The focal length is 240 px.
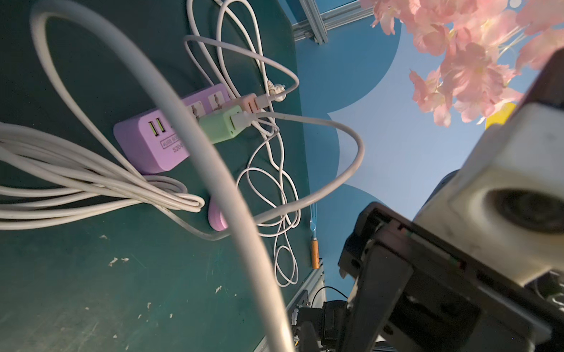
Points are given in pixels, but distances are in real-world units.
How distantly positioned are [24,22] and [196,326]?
28.7 cm

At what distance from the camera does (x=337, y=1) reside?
705mm

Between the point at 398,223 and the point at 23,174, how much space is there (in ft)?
0.76

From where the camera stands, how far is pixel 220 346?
1.008 ft

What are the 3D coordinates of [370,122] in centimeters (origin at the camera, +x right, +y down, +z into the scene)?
(27.6, -15.0, 74.2)

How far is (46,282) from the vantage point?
16.4 cm

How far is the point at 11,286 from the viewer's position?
5.88 inches

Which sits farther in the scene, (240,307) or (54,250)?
(240,307)

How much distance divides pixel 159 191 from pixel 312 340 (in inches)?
7.06

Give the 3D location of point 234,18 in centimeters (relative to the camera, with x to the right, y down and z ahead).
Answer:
(-7.8, -24.4, 42.4)

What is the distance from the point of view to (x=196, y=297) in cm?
28.1

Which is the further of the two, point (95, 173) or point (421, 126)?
point (421, 126)

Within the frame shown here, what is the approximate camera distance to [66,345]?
0.551 feet

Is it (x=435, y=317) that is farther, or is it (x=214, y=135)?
(x=214, y=135)

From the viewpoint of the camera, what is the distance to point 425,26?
211 millimetres

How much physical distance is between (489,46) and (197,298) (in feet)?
1.14

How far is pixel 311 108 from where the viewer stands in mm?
787

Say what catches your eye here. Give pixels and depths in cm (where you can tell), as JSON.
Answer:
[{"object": "purple power strip", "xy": [155, 142], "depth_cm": 22.2}, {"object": "white charging cable", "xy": [215, 167]}, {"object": "green adapter", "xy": [220, 123], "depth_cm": 25.4}]
